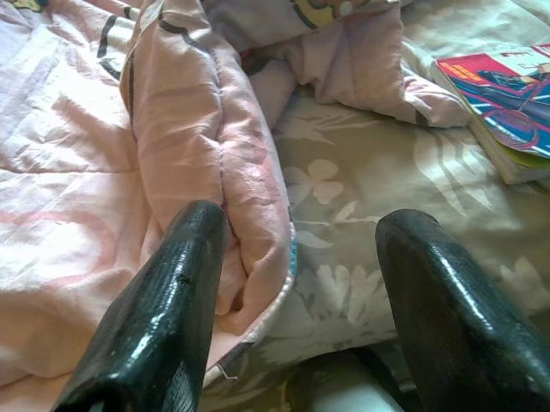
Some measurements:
<question>please estimate depth for the point at (265, 366)</question>
<answer>Around 0.259 m.</answer>
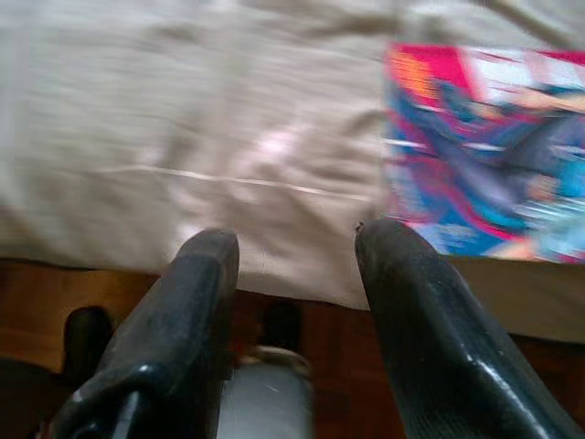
<question>please estimate depth for the colourful book near (484, 151)</question>
<answer>Around 0.235 m.</answer>
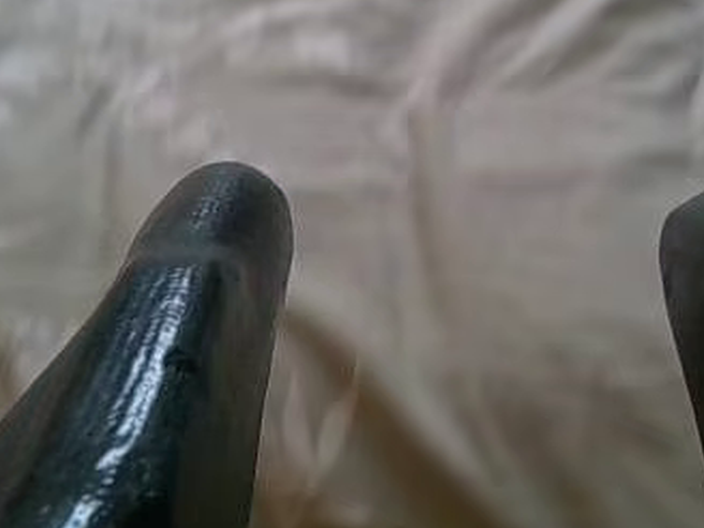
<question>please estimate depth for the point at (653, 99)</question>
<answer>Around 0.400 m.</answer>
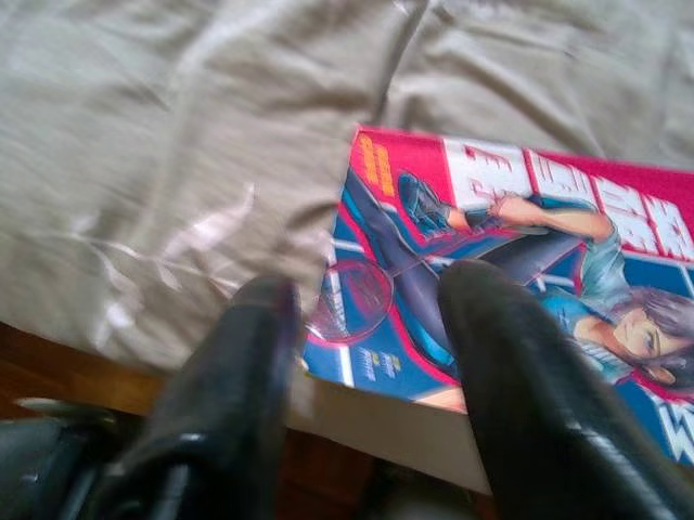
<question>please estimate depth for the comic book near (522, 272)</question>
<answer>Around 0.208 m.</answer>
